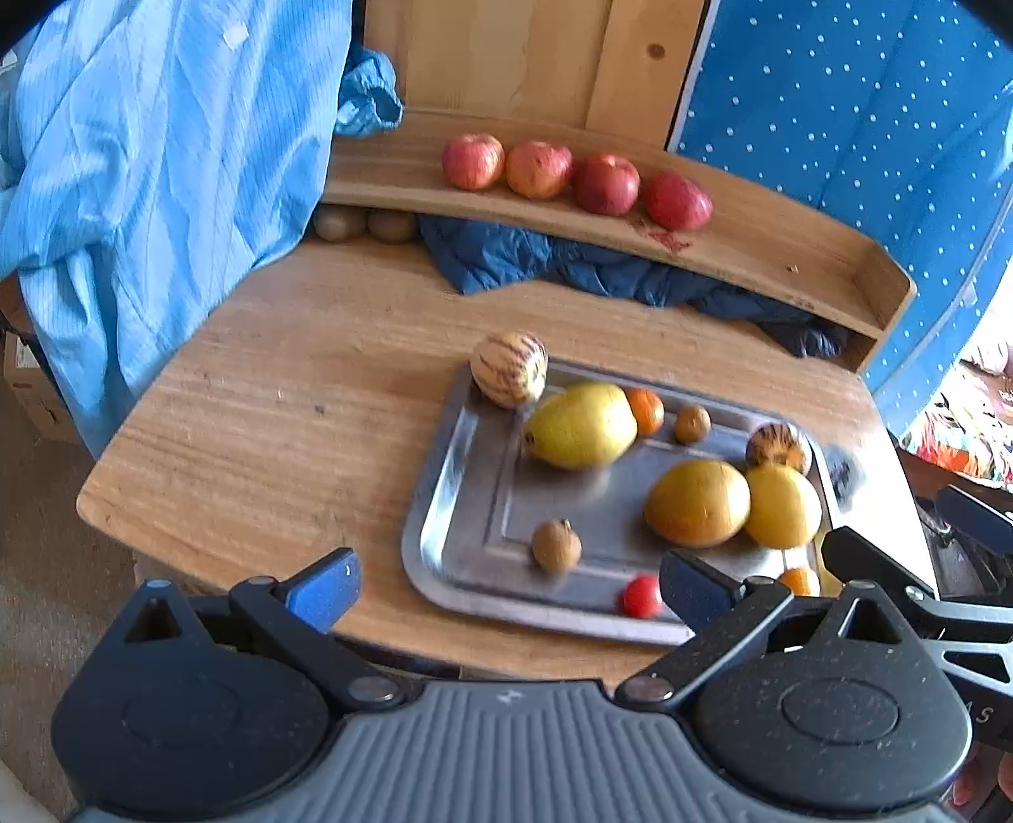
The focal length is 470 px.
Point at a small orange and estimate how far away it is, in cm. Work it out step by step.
Position in the image: (649, 409)
Edge pixels: (641, 389), (654, 432)
Apparent span = √((654 - 641)² + (432 - 389)²) = 45 px
Real span ≈ 3.2 cm
Depth = focal length × real span / apparent span = 470 × 3.2 / 45 = 33.4 cm
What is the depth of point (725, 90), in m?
0.341
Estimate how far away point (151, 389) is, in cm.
29.6
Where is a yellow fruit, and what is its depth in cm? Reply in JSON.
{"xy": [698, 504], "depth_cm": 25.1}
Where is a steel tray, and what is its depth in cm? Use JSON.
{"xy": [480, 501], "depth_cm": 28.4}
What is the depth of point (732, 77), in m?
0.325
